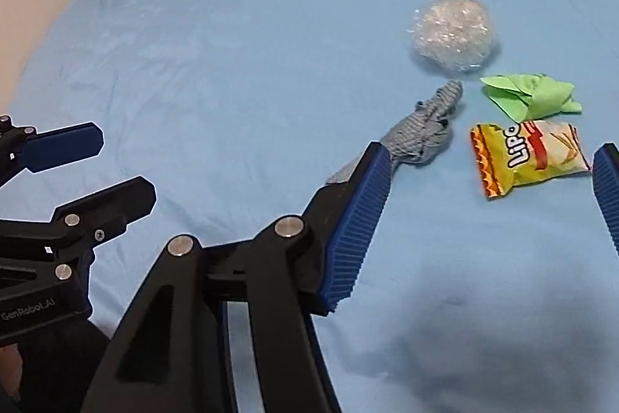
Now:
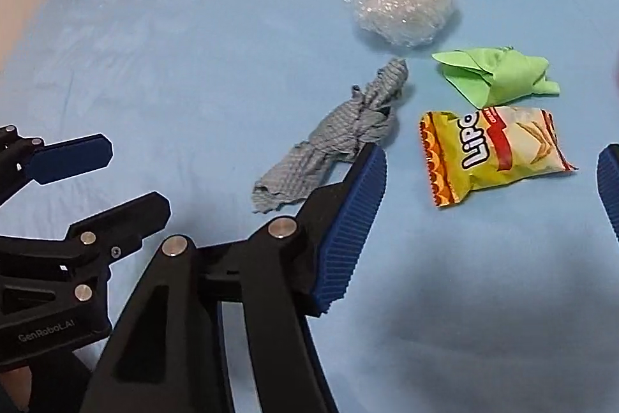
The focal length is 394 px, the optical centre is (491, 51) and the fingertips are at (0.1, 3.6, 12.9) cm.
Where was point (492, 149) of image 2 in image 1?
[532, 152]
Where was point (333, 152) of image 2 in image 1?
[401, 154]
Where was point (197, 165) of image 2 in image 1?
[266, 166]
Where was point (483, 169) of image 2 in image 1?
[525, 168]
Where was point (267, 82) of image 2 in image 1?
[332, 96]
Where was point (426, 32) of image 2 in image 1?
[475, 60]
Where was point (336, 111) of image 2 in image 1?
[405, 121]
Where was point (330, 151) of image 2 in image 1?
[398, 153]
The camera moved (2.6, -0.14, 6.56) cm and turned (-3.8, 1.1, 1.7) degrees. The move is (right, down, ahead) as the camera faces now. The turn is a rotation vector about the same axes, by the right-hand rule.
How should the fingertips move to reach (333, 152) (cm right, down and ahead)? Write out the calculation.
Same point in image 1: (401, 154)
Lens distortion: too large to triangulate
Depth by eye ≈ 22.5 cm
Right of the camera ≈ -9.8 cm
Down from the camera ≈ 6.3 cm
Offset = (right, down, depth) - fingertips = (-9.8, 6.3, 22.5) - (0.1, 3.6, 12.9) = (-9.9, 2.7, 9.6) cm
Between the fingers? no
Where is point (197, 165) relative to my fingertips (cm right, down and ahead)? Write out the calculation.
Same point in image 1: (266, 166)
Lens distortion: too large to triangulate
Depth by eye ≈ 23.3 cm
Right of the camera ≈ -22.9 cm
Down from the camera ≈ 8.9 cm
Offset = (right, down, depth) - fingertips = (-22.9, 8.9, 23.3) - (0.1, 3.6, 12.9) = (-23.0, 5.3, 10.4) cm
Between the fingers? no
